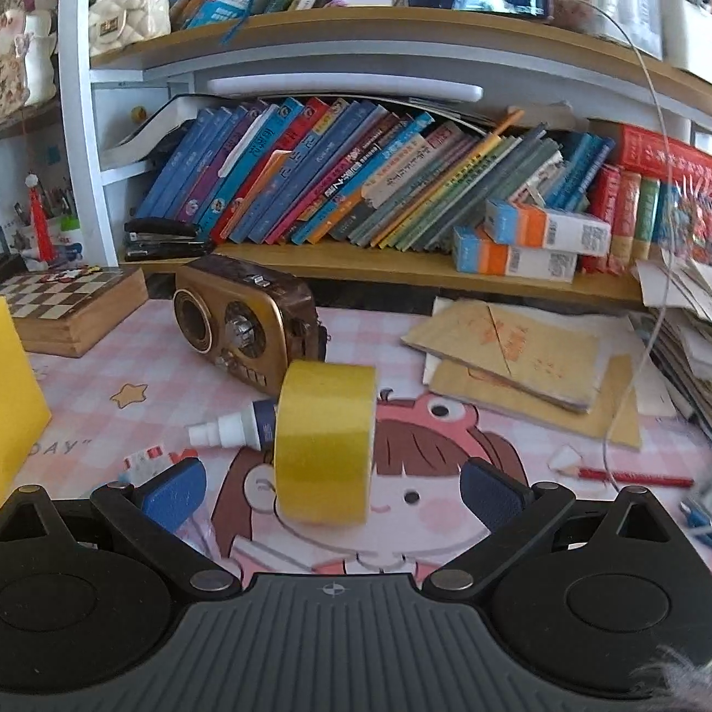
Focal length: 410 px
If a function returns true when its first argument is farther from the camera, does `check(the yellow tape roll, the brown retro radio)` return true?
no
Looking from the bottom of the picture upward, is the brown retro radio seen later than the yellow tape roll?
yes
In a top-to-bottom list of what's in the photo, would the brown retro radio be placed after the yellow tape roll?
no
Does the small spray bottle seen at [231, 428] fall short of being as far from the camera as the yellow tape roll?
no
